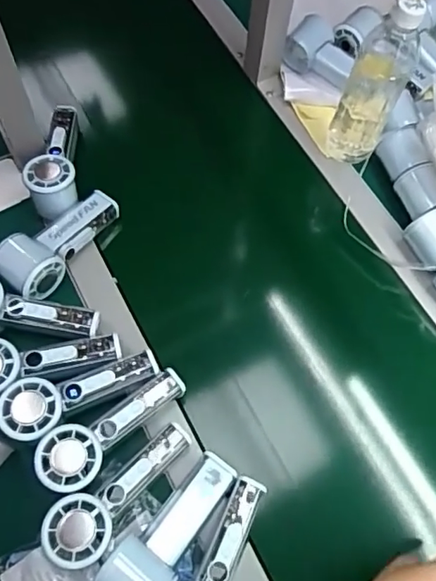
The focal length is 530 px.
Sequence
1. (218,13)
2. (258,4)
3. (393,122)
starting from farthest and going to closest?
(218,13)
(258,4)
(393,122)

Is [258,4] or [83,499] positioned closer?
[83,499]

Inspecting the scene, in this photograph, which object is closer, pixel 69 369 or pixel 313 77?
pixel 69 369

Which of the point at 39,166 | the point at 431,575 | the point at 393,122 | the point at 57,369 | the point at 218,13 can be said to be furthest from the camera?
the point at 218,13

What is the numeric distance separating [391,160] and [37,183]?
0.428 metres

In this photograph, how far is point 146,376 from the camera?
54.1 centimetres

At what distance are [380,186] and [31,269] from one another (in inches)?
17.16

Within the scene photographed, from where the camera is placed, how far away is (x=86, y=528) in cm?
45.2

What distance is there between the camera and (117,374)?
53.2 centimetres

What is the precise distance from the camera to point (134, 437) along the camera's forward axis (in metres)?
0.546

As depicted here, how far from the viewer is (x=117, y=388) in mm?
534

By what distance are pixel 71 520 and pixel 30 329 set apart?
0.649 feet

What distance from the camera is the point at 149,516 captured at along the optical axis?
505 millimetres

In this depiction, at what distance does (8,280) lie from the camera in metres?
0.569

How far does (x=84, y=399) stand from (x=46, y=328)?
9.0cm

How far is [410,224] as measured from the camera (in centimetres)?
61.6

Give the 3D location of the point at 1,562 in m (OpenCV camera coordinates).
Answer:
(-0.196, 0.247, 0.486)

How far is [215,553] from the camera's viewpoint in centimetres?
46.4

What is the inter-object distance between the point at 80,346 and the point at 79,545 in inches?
7.22

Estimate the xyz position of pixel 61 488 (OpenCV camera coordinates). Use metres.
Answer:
(-0.137, 0.173, 0.466)

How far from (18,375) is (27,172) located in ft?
0.767

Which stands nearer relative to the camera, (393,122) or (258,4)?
(393,122)

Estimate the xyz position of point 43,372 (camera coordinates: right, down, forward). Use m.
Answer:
(-0.172, 0.081, 0.520)
